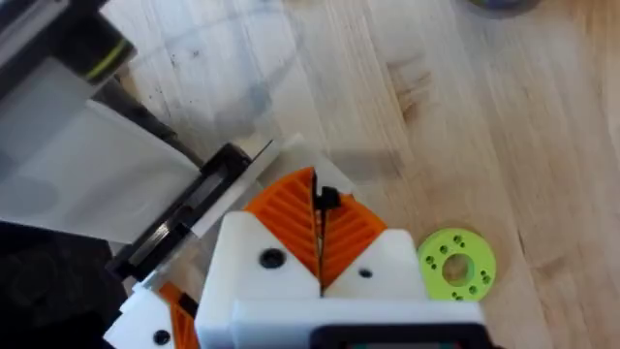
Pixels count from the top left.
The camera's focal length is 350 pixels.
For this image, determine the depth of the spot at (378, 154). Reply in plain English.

I'd estimate 40.4 cm.

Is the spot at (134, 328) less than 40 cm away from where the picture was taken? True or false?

true

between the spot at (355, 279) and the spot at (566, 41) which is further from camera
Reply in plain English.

Probably the spot at (566, 41).

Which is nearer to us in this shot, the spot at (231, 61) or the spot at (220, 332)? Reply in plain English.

It's the spot at (220, 332).

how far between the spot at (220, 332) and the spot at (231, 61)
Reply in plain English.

33.8 cm or so.

